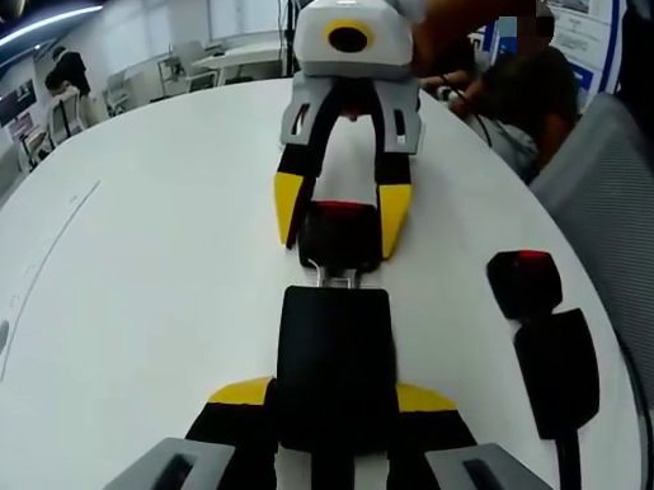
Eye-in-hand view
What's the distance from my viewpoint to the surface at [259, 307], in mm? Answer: 153 mm
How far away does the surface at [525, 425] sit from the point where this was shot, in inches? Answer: 3.7 in
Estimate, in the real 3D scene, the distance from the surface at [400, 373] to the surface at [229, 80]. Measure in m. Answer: 2.531 m
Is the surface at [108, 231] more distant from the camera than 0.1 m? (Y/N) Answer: Y
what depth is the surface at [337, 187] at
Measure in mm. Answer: 238 mm
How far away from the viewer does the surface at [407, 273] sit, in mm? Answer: 171 mm
